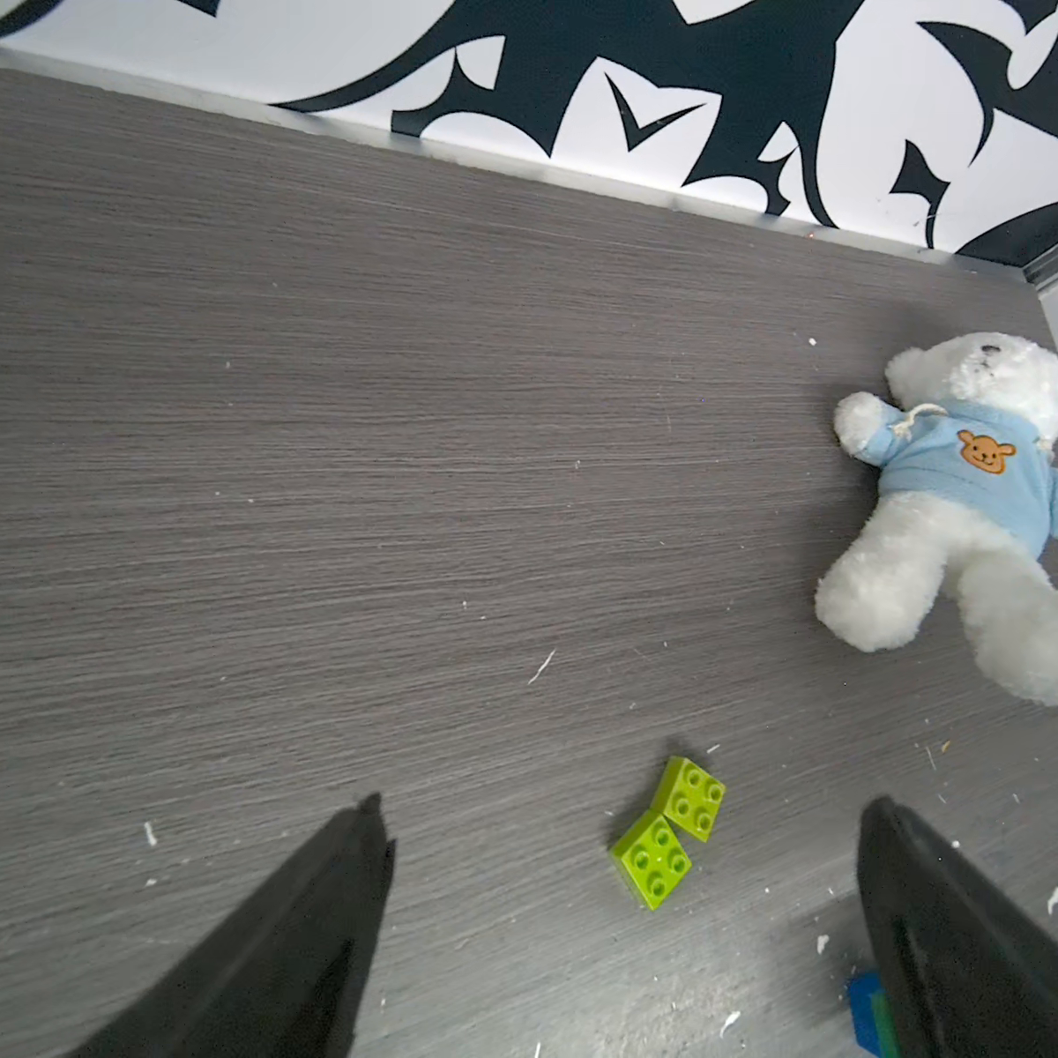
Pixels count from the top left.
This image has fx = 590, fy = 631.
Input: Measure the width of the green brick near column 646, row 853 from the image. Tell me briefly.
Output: 3.9cm or so.
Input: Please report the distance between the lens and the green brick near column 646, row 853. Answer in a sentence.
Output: I'd say 31.8cm.
